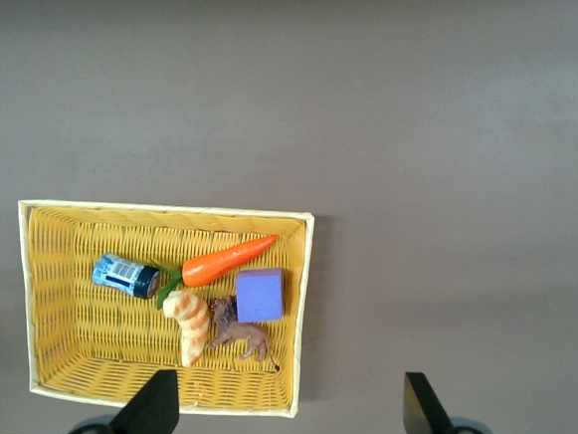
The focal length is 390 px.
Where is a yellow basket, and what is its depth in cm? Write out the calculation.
Location: (60, 373)
Endpoints: (26, 303), (302, 314)
Apparent size = √((302 - 26)² + (314 - 303)²) = 276 px
Real size ≈ 38.3 cm
Distance from the camera = focal length · real size / apparent size = 390 · 38.3 / 276 = 54.1 cm
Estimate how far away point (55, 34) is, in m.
0.534
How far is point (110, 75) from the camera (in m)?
0.541
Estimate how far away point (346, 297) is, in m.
0.583
